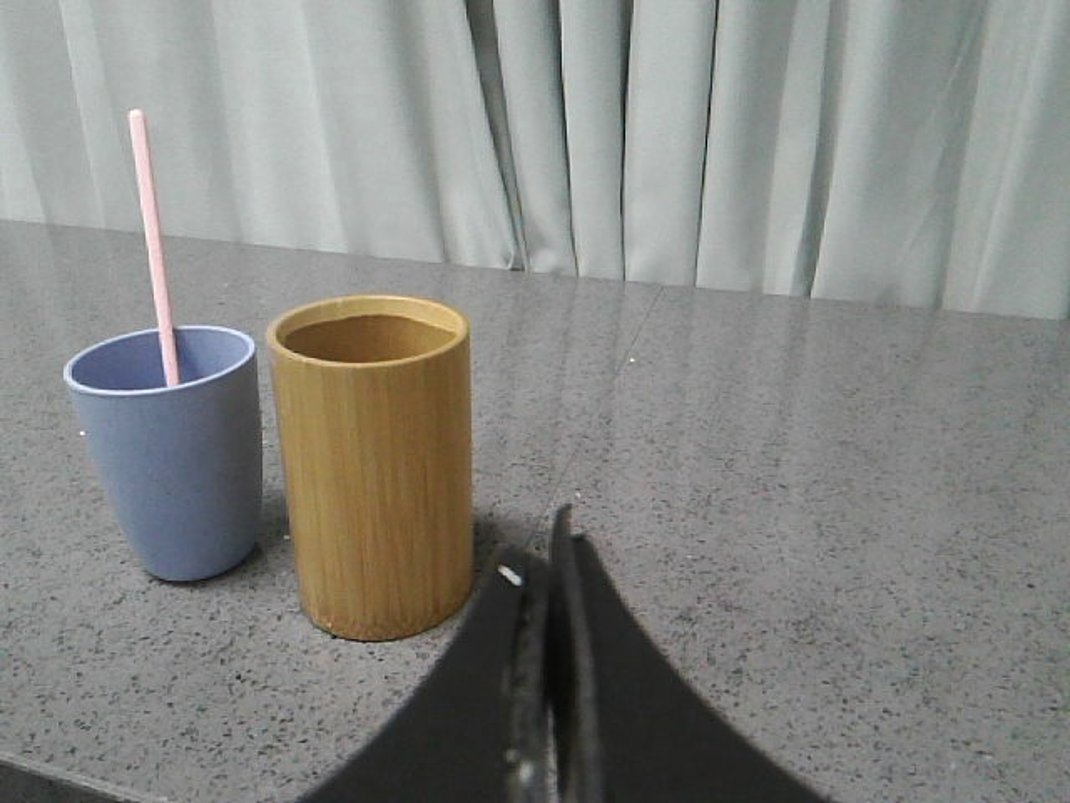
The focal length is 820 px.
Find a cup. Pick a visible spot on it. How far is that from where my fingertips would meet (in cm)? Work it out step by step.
Where the fingertips would meet: pixel (551, 608), depth ≈ 11.7 cm
Cup: pixel (176, 450), depth ≈ 35.4 cm
Forward = object depth - fingertip depth = 35.4 - 11.7 = 23.7 cm
Right of the fingertips ≈ -15.4 cm
Down from the fingertips ≈ -0.3 cm
Distance = sqrt(forward^2 + right^2 + down^2) = sqrt(23.7^2 + (-15.4)^2 + (-0.3)^2) = 28.3 cm
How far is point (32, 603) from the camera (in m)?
0.379
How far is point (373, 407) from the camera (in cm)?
31.1
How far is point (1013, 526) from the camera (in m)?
0.438
